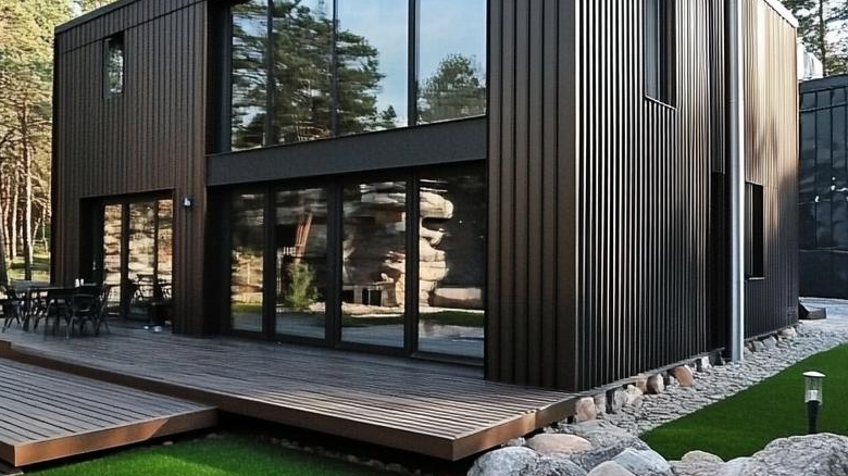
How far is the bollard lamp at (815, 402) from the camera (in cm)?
458.6
